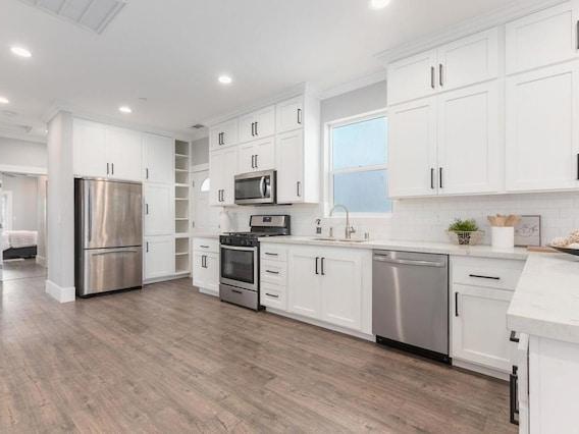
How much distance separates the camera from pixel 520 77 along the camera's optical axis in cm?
237

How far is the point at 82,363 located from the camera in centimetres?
253

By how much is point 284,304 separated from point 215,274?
1483 mm

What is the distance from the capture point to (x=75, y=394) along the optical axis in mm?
2079

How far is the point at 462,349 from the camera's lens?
238cm

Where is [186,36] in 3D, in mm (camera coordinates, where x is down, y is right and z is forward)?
(-1590, -910, 2724)

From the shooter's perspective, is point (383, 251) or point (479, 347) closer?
point (479, 347)

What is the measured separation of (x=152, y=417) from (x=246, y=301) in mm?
2216

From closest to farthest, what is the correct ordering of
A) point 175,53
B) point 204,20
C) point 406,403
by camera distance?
point 406,403, point 204,20, point 175,53

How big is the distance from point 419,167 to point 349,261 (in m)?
1.08

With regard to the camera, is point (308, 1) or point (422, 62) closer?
point (308, 1)

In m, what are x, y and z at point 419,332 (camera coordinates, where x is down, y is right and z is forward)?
(0.95, 1.06, 2.57)

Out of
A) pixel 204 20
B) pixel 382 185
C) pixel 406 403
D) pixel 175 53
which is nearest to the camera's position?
pixel 406 403

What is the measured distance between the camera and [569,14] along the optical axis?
2.19 metres

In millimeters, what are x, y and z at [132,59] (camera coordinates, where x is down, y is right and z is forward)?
(-1583, -1584, 3109)

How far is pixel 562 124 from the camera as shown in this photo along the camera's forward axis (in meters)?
2.22

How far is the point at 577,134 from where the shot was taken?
7.11ft

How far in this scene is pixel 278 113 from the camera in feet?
13.4

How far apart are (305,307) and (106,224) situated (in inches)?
134

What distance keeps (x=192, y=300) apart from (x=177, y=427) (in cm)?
285

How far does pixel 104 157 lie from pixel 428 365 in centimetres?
523

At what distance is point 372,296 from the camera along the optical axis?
112 inches
